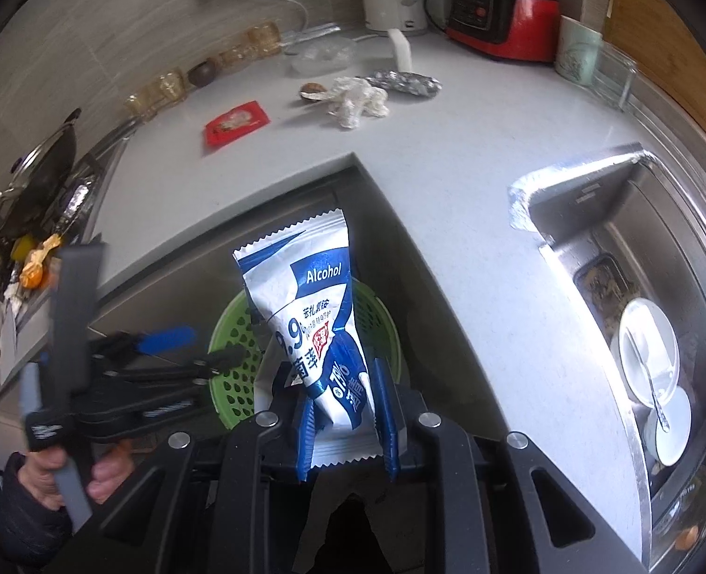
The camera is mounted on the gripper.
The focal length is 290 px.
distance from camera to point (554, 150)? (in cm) 24.2
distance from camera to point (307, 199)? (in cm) 31.7
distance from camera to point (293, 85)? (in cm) 38.8
